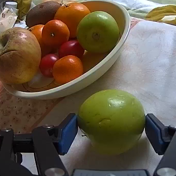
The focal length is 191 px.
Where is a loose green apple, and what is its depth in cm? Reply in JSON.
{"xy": [111, 120], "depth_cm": 11.9}
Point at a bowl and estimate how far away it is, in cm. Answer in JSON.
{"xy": [123, 35], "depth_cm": 21.4}
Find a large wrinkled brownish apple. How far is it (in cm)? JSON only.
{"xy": [14, 56], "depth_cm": 19.2}
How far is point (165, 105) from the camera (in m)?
0.179
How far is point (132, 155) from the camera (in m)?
0.155
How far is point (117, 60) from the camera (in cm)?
24.1
